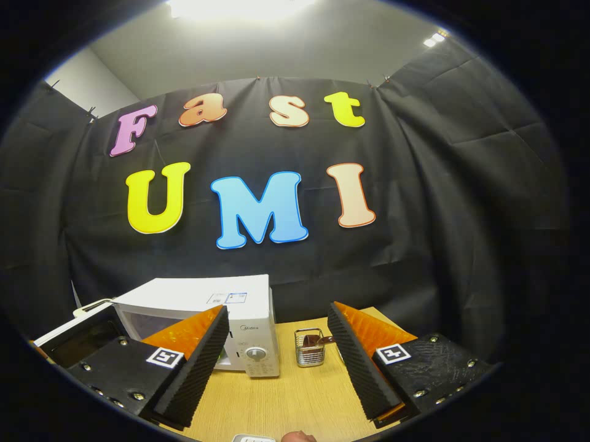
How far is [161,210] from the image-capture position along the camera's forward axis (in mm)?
650

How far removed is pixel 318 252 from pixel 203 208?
482 mm

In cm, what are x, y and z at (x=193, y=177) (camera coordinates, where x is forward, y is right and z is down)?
(68.7, -39.9, -19.9)

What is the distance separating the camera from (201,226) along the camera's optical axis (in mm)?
679

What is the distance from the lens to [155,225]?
0.632m

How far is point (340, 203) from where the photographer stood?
2.551 feet

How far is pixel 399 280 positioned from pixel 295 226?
533mm

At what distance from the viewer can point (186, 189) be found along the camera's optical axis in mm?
678

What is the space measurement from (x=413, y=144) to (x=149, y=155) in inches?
47.86

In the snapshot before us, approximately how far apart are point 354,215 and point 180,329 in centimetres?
76.4

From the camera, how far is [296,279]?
720 mm

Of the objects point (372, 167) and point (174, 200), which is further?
point (372, 167)

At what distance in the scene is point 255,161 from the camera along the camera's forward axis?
2.428 feet

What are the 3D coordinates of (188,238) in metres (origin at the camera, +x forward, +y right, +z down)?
(0.664, -0.403, 0.075)

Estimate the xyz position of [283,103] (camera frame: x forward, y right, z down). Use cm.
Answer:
(79.3, -4.0, -64.6)

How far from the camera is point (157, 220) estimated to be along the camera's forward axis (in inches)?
25.02

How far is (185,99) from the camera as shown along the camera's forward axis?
708 mm

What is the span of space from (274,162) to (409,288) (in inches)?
33.30

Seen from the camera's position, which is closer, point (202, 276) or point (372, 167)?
point (202, 276)

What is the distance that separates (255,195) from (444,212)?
2.509ft
